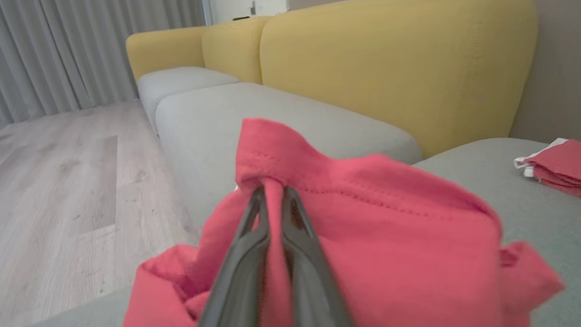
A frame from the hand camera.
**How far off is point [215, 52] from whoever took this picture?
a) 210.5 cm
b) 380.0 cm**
a

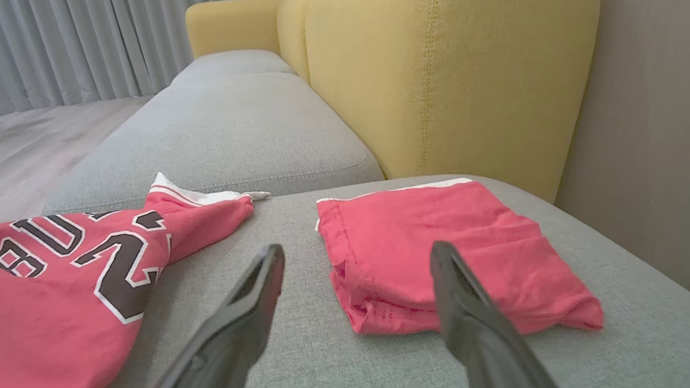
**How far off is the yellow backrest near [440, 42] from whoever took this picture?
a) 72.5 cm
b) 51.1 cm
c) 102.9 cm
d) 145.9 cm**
b

